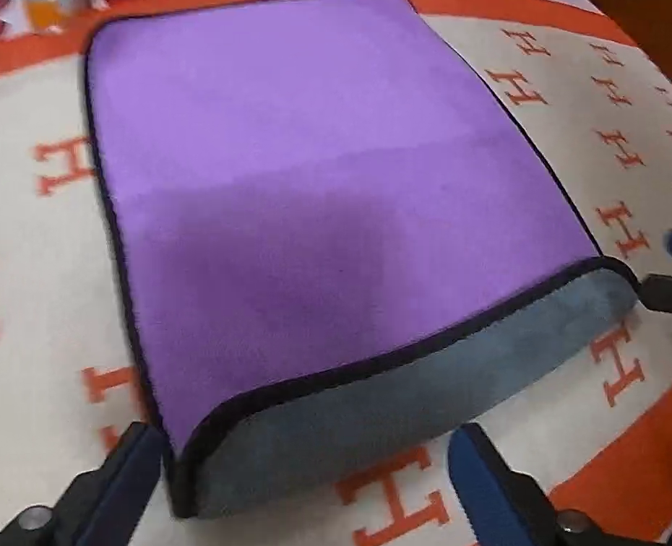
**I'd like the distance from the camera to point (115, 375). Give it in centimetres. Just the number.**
17.7

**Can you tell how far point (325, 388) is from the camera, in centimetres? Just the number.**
18.0

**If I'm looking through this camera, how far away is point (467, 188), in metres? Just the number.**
0.268

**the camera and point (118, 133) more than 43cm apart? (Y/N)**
N.

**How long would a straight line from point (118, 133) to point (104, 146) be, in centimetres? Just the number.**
1.2

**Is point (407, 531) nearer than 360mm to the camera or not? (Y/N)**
Y.

